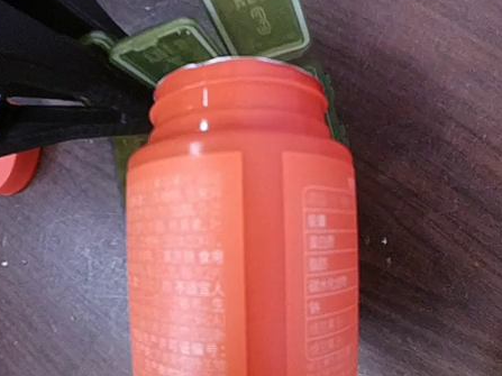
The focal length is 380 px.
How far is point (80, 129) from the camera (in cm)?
13.1
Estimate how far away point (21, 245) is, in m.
0.19
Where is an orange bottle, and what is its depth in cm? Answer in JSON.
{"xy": [243, 256], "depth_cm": 5.9}
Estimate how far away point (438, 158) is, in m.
0.14
